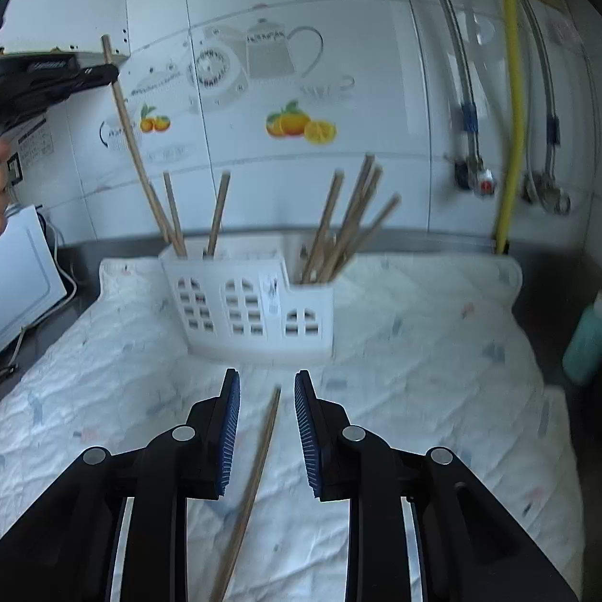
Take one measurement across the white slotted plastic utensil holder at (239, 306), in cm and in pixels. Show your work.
True span ≈ 15.5 cm
Edges: (244, 235), (250, 362)
Span in pixels = √((250 - 244)² + (362 - 235)²) = 127 px
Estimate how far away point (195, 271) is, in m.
0.31
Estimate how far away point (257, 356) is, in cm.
35.4
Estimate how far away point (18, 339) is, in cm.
44.1
